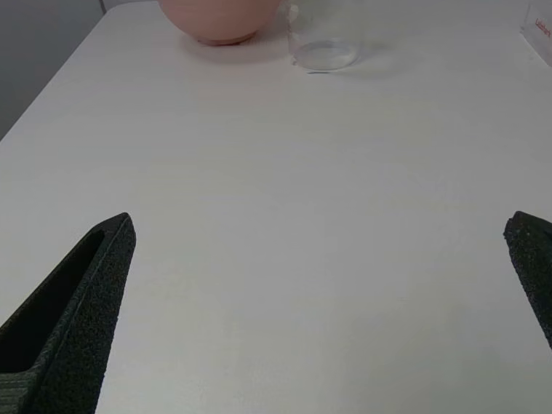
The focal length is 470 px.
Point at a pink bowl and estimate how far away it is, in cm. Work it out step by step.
Pixel: (218, 11)
Endpoints: (165, 14), (274, 14)
Apparent size = 274 - 165 = 109 px
Physical size: about 11.3 cm
Depth = focal length * physical size / apparent size = 470 * 11.3 / 109 = 48.7 cm
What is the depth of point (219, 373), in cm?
23.4
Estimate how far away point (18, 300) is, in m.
0.28
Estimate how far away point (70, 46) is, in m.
0.69
